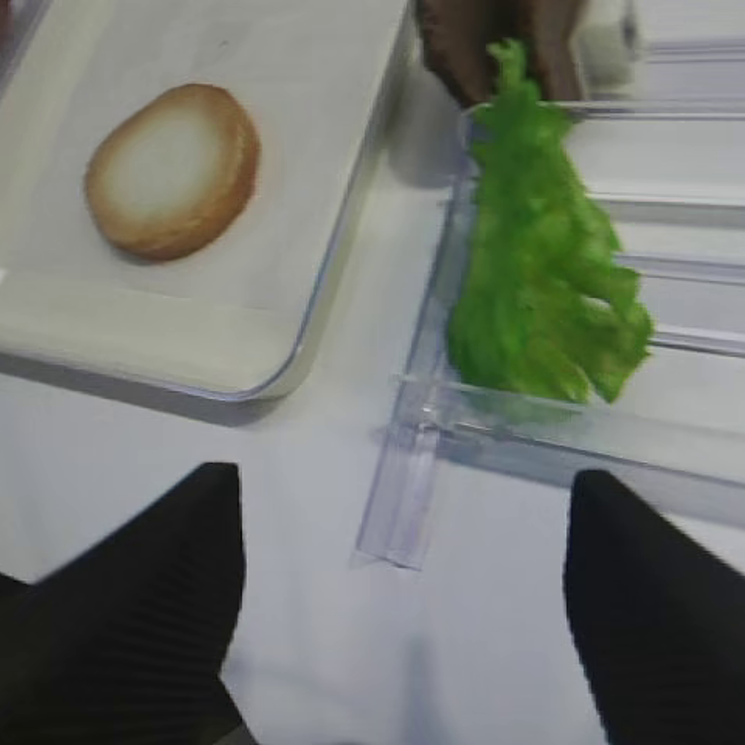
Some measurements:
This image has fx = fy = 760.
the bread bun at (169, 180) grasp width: 0.092 metres
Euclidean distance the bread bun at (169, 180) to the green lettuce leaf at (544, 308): 0.220 metres
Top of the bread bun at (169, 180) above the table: 0.021 metres
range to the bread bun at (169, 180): 0.375 metres
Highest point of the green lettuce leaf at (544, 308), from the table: 0.097 metres
